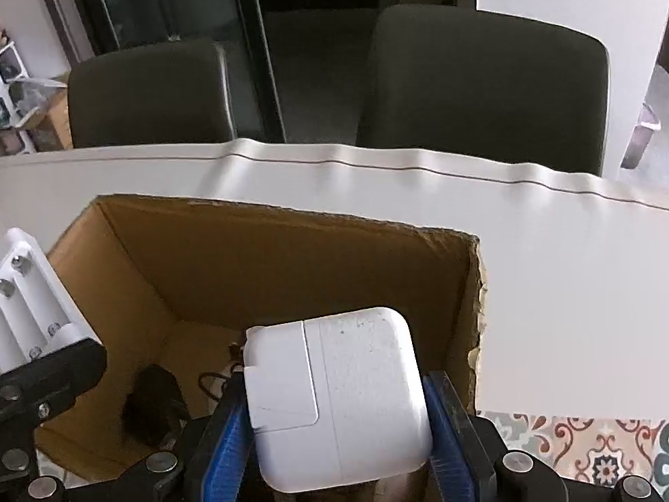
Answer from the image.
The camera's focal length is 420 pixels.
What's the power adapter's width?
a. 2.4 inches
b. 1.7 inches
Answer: b
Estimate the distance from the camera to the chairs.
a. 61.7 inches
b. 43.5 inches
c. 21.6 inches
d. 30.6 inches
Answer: c
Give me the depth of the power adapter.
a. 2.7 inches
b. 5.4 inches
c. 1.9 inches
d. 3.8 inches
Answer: d
